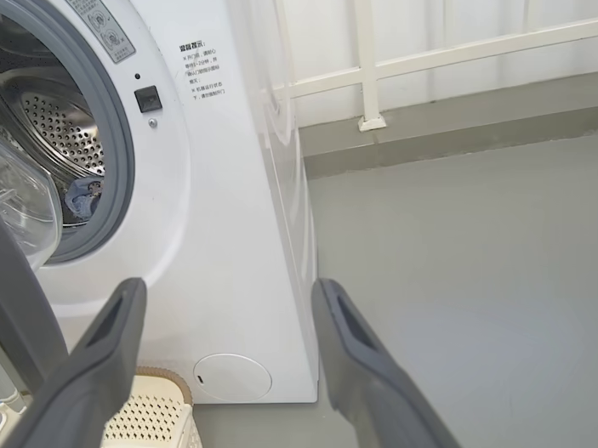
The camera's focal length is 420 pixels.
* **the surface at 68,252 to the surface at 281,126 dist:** 0.299 meters
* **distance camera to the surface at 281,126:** 0.492 meters
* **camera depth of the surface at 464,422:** 0.513 meters
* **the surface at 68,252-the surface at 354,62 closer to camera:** the surface at 68,252
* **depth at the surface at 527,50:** 1.009 meters
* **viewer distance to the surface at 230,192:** 0.390 meters
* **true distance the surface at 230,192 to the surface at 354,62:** 0.689 meters
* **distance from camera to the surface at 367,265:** 0.772 meters
